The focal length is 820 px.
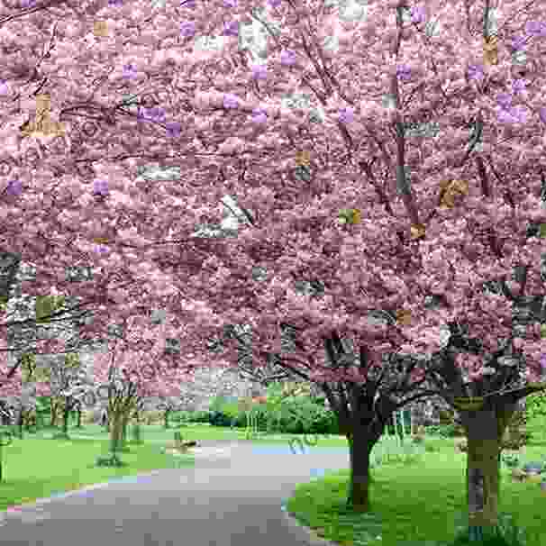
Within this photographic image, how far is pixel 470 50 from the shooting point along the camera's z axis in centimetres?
1037

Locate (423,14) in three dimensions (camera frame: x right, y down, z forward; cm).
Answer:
(209, -360, 1155)

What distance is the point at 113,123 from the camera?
1068 cm

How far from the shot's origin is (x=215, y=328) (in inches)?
509

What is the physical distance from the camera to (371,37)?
1238 centimetres

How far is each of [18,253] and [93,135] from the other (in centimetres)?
193

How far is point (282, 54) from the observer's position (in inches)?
455

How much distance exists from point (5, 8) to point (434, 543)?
33.3ft

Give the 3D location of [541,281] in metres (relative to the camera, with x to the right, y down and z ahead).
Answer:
(3.95, 0.13, 12.19)

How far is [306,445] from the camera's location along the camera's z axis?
5001 centimetres

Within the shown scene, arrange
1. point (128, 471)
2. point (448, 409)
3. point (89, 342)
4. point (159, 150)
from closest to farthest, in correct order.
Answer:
point (159, 150) → point (89, 342) → point (448, 409) → point (128, 471)

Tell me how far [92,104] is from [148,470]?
2303cm

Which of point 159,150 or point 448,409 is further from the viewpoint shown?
point 448,409

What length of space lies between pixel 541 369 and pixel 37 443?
43733 mm

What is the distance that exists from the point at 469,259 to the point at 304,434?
4123 cm

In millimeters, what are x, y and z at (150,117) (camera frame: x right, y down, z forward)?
(-1535, -1954, 10376)

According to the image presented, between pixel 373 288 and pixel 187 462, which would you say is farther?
pixel 187 462

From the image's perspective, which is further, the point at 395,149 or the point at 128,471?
the point at 128,471

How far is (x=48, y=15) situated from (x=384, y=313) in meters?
6.06

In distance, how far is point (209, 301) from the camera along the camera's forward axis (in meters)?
13.3

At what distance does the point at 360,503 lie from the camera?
705 inches

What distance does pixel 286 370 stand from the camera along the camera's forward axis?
64.8 ft

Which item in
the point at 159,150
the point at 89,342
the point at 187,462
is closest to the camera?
the point at 159,150
